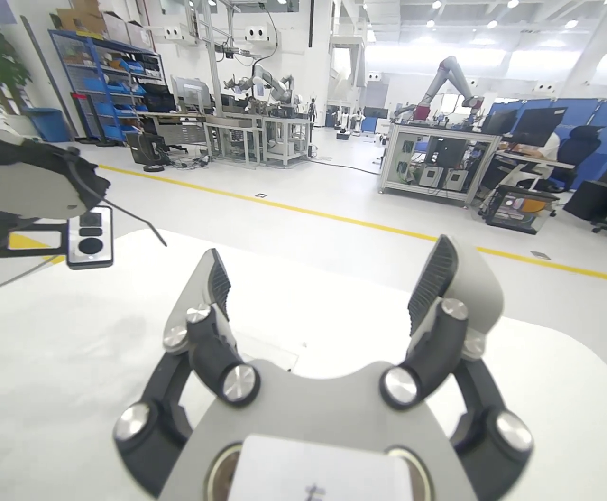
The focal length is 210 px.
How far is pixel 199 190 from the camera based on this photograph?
2.577m

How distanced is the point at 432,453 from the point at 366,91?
23.483ft

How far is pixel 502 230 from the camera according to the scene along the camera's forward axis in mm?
2427

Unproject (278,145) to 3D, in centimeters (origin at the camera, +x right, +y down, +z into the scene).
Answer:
(-78.4, -160.4, 382.8)

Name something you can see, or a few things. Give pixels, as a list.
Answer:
- tie (157, 233)

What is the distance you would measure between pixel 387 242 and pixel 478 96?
233.9 cm

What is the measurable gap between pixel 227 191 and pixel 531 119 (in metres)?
3.577

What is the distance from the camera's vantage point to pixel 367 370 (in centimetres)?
6.0

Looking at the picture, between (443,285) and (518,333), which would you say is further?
(518,333)

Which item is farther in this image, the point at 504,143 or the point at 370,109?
the point at 370,109

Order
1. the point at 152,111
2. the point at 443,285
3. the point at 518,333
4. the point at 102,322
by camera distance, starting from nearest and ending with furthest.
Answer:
the point at 443,285
the point at 102,322
the point at 518,333
the point at 152,111

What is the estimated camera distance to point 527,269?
1.790 metres

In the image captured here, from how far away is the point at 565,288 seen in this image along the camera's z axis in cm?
161.4

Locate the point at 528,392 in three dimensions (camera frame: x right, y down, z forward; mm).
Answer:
(296, 227, 302)

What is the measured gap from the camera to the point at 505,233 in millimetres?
2369

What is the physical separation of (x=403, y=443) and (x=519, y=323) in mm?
533

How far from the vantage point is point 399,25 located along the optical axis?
504.1 cm

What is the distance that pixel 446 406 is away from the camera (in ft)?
0.908
